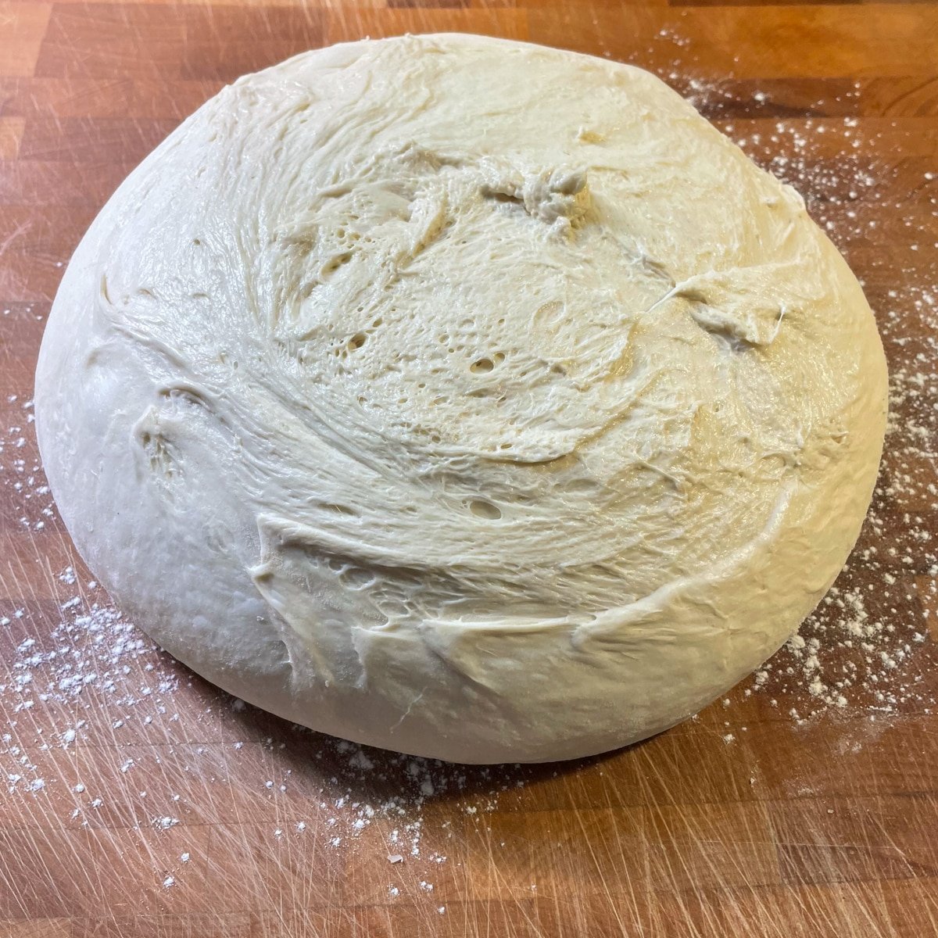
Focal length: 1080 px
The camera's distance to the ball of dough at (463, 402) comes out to 36 centimetres.
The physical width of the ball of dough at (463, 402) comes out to 29 centimetres.
